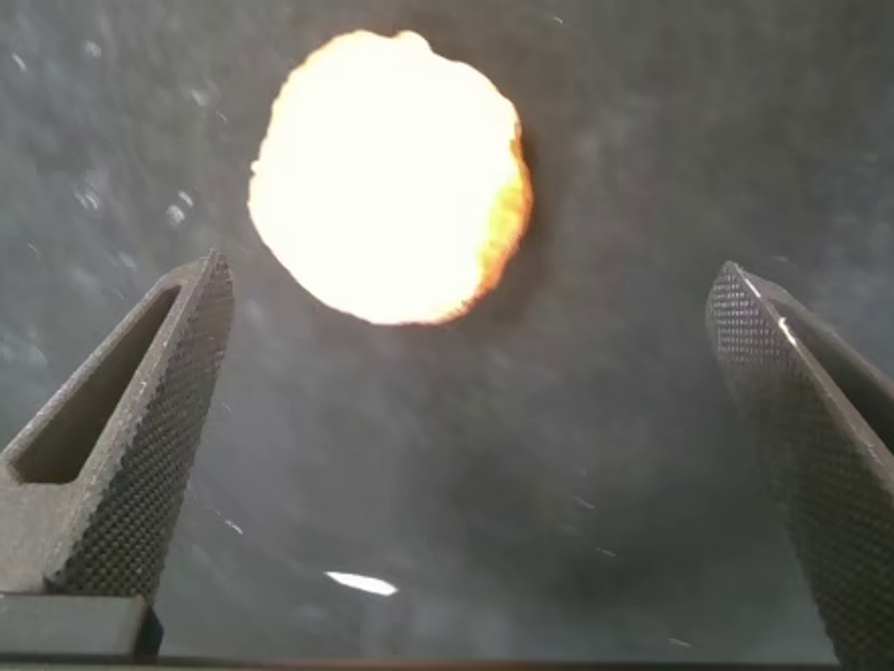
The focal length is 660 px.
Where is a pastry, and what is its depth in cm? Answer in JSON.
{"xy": [393, 174], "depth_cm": 15.9}
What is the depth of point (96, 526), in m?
0.076
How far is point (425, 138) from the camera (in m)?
0.161
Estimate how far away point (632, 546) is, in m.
0.226
